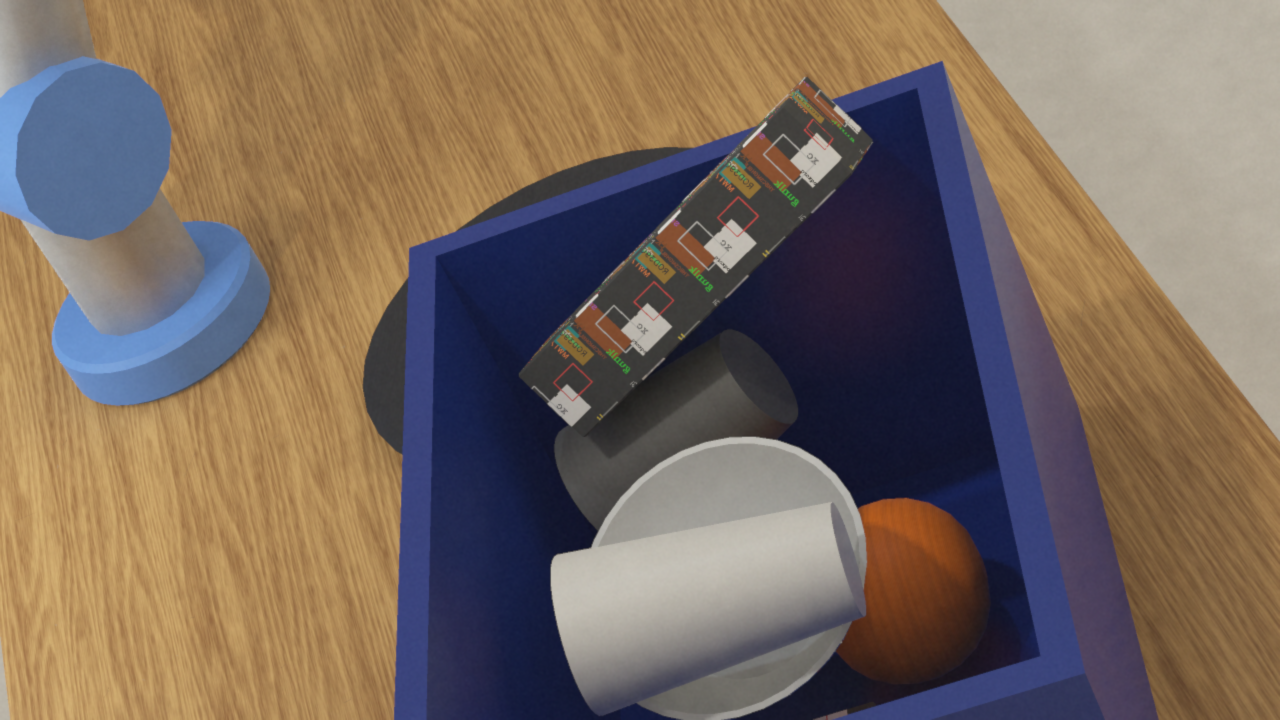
[INFO] camera depth of the box at pixel (697, 256): 1.22 meters
[INFO] 3D distance between the box at pixel (697, 256) and the surface at (207, 572): 0.45 meters
[INFO] the cup at pixel (676, 419) distance from lens: 1.26 meters
